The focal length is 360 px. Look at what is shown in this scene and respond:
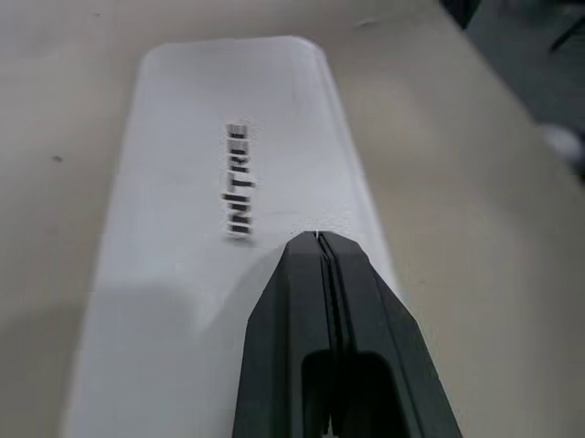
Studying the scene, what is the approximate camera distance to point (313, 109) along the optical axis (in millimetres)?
132

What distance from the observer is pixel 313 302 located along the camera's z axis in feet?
0.21

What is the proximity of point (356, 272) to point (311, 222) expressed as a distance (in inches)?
1.35

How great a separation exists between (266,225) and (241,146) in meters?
0.03

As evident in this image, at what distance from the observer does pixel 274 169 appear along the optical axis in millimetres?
113

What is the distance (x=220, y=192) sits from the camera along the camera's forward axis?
106 millimetres

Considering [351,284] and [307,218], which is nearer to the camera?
[351,284]

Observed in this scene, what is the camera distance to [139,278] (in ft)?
0.31

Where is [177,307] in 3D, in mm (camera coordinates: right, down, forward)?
(-29, 22, 91)

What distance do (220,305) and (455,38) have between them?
23.9 centimetres

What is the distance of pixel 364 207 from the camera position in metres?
0.12

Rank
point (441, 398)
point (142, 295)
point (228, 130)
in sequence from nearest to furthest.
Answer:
point (441, 398) → point (142, 295) → point (228, 130)

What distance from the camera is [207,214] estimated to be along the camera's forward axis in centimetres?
10.3

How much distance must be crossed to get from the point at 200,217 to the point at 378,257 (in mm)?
52

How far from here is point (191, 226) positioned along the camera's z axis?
3.98 inches

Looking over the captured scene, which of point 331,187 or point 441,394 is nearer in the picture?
point 441,394

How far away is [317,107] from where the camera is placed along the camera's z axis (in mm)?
133

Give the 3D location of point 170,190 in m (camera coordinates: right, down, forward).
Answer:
(-0.036, -0.009, 0.106)

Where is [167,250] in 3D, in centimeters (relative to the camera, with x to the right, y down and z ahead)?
(-3.4, 0.8, 9.8)

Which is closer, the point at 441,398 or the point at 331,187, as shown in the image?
the point at 441,398

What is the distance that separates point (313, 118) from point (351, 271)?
7.5 centimetres

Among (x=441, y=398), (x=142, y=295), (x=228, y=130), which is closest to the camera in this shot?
(x=441, y=398)
